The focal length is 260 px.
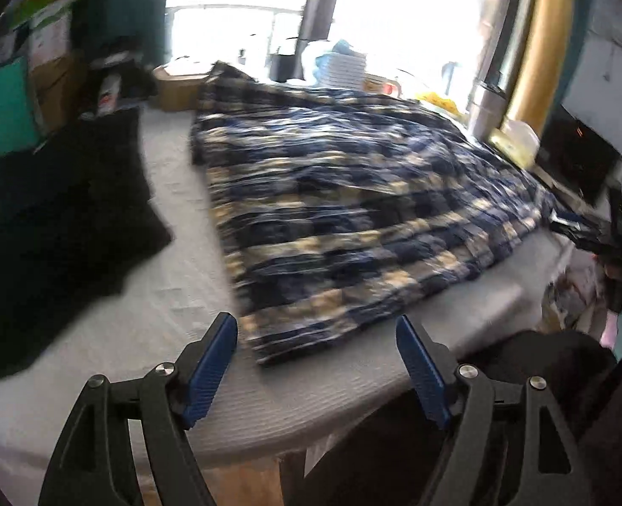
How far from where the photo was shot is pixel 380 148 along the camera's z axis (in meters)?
0.23

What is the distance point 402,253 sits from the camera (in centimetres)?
16.6

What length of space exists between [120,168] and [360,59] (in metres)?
0.50

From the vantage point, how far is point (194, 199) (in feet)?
0.60

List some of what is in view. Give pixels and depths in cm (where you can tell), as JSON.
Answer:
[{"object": "black cloth", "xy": [51, 232]}, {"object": "white textured table cover", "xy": [149, 316], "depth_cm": 11.3}]

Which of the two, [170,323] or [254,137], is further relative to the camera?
[254,137]

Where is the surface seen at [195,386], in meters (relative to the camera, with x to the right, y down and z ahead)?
(-0.036, 0.042, 0.068)

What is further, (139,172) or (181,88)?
(181,88)

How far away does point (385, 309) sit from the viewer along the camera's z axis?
0.14m

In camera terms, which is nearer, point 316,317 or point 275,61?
point 316,317

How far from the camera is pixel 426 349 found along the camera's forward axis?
8.3cm

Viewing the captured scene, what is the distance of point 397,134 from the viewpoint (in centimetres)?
28.0

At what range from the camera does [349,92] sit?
0.40 meters

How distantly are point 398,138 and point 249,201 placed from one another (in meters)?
0.20

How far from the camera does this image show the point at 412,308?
0.15 meters

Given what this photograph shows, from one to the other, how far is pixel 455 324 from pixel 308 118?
1.014ft

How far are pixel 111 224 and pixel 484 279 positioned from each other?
0.929 ft

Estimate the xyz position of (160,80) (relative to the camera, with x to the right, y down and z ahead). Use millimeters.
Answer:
(-223, -251, 274)
